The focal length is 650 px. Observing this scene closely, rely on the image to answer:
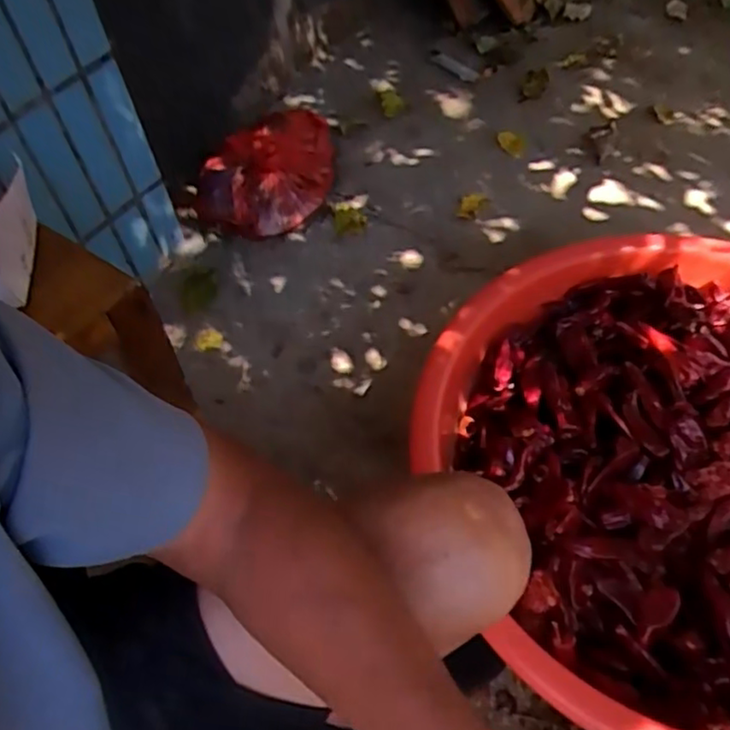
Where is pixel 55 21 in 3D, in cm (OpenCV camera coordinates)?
(-39.2, -43.5, 82.8)

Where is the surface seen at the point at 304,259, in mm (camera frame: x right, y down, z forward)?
(-105, -183, 1137)

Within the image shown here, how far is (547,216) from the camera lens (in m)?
1.110

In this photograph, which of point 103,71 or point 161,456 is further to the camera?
point 103,71

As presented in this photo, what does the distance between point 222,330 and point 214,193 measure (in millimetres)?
271

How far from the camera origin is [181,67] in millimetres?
1176

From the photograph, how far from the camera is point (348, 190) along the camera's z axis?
1186 mm

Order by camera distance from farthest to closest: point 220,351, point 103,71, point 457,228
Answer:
point 457,228 > point 220,351 > point 103,71

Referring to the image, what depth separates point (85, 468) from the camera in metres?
0.291

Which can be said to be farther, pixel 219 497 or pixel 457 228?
pixel 457 228

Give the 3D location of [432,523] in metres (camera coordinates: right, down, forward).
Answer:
(0.038, 0.089, 0.369)

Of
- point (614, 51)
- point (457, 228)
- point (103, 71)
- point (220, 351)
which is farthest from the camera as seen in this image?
point (614, 51)

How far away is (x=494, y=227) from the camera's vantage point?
111.1 cm

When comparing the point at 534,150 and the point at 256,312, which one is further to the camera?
the point at 534,150

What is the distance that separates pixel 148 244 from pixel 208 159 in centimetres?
19.3

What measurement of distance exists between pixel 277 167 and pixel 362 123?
0.237 meters

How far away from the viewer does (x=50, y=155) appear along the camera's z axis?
2.837ft

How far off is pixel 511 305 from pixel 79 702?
2.016ft

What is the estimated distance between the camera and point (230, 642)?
40.0 cm

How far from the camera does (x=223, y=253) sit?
111.9cm

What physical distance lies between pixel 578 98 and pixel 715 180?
301 mm

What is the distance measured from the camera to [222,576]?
1.153 feet

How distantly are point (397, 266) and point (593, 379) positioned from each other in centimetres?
46.0
